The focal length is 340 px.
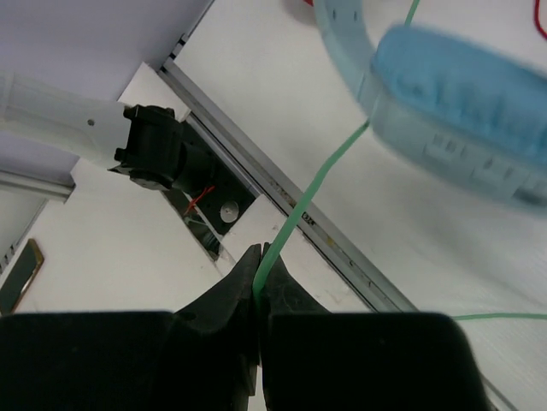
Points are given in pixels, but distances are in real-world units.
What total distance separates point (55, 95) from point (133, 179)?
11.2cm

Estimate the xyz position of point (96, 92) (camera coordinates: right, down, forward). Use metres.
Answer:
(-0.330, -0.212, 0.617)

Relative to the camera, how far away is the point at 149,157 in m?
0.37

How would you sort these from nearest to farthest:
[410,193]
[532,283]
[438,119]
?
[438,119] → [532,283] → [410,193]

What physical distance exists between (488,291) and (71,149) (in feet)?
1.36

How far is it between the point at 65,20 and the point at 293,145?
1.358ft

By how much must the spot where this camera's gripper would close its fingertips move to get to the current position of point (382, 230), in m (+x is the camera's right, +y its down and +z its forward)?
(0.117, 0.004, 0.202)

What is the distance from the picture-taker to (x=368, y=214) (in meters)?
0.36

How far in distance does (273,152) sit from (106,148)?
0.20 meters

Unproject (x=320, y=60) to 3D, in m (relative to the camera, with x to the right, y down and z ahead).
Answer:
(0.058, -0.189, 0.430)

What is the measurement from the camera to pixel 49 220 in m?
0.70

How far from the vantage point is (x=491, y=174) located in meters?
0.15

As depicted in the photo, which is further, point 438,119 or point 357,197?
point 357,197

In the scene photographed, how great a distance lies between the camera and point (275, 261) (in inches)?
4.68

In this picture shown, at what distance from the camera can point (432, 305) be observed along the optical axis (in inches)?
12.38

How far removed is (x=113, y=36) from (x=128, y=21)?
36 mm

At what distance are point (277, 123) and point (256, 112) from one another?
42mm

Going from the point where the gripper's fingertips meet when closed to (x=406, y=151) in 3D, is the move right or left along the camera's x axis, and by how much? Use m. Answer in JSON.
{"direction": "right", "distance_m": 0.068}

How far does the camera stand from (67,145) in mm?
326

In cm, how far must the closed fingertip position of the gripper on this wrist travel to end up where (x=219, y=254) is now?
32.6

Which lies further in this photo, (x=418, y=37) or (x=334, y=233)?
(x=334, y=233)

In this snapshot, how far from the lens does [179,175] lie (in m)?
0.42

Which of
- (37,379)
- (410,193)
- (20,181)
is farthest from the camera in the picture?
(20,181)

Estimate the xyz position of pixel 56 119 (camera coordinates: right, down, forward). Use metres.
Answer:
(-0.202, -0.082, 0.309)

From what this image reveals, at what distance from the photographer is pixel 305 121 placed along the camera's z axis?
0.42 m

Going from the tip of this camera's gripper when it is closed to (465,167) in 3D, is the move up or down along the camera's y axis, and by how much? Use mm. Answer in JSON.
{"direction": "up", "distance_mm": 37}

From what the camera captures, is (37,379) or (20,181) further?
(20,181)
